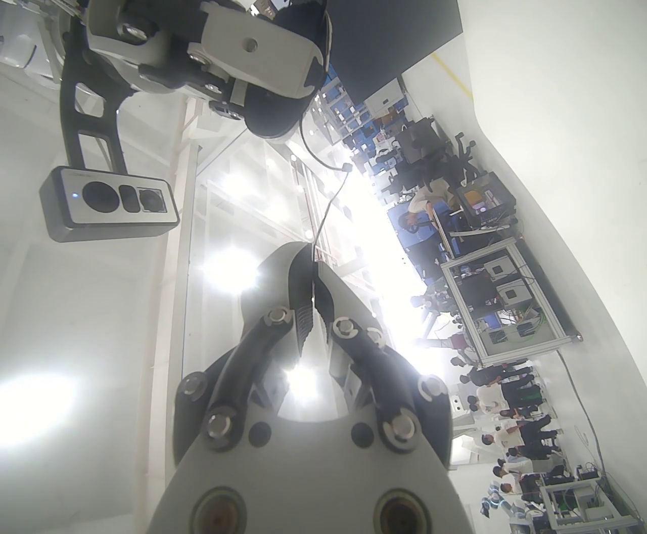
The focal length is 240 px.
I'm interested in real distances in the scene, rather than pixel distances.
Compute the norm of the vector from pixel <149, 287> to pixel <164, 329>. Tell me briefly. Answer: Roughly 0.7 meters in a straight line.
what is distance of pixel <178, 236> to the camera
Tell me briefly. Answer: Looks like 4.3 meters.
How far is pixel <149, 287> from me, looking through this camera? Tell me briefly. Answer: Close to 3.9 meters.
What's nearer the camera in this picture, pixel <258, 68> or pixel <164, 329>? Tell me briefly. Answer: That would be pixel <258, 68>.
Based on this photo, what's the distance between pixel <198, 195> and pixel <182, 137>? Tell me briefly. Answer: I get 1.7 meters.
